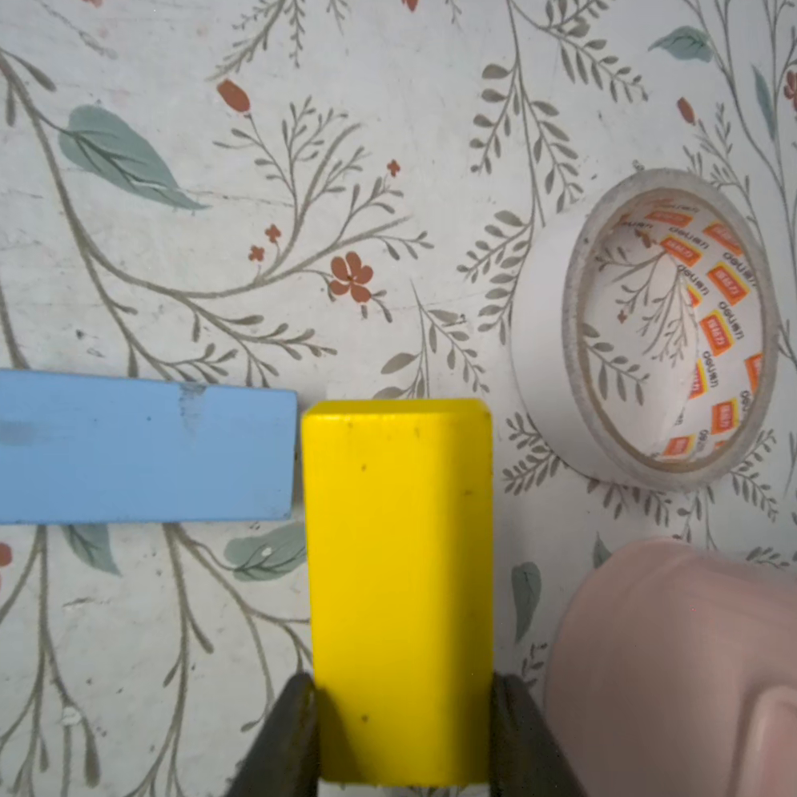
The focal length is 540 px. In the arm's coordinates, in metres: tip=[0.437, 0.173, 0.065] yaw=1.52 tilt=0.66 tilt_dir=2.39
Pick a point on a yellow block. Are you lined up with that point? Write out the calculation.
Yellow block: at (397, 541)
Going straight down, the gripper lands at: (413, 704)
Error right in the picture ≈ -0.006 m
Error up in the picture ≈ 0.029 m
Picture right, in the arm's axes = (cos(yaw), sin(yaw)) = (cos(1.52), sin(1.52)) = (0.051, 0.999)
Picture up, in the arm's axes = (-sin(yaw), cos(yaw)) = (-0.999, 0.051)
Move = error right × picture right + error up × picture up = -0.006 × (0.051, 0.999) + 0.029 × (-0.999, 0.051) = (-0.029, -0.005) m
Target = tip + move = (0.437, 0.173) + (-0.029, -0.005) = (0.408, 0.168) m
Distance to move = √((-0.029)² + (-0.005)²) = 0.029 m
Lined up (within 0.02 m)? 0.029 ≥ 0.02, so no
